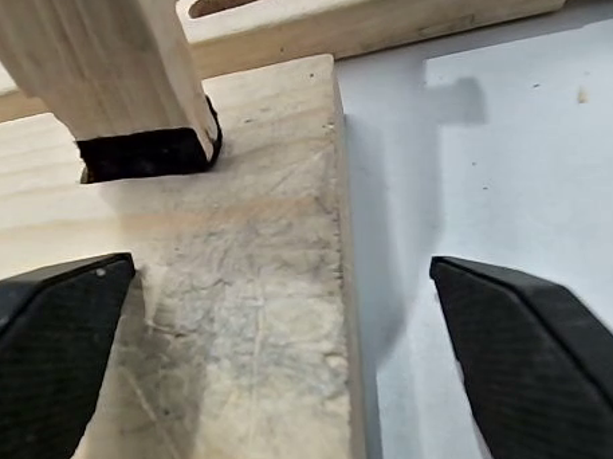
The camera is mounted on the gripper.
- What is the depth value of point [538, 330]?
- 6.2 centimetres
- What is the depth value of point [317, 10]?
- 14.2 centimetres
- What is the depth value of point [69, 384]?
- 7.1 centimetres
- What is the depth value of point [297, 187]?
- 9.8 centimetres
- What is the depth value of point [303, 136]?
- 10.6 centimetres
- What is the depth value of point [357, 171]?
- 13.1 centimetres
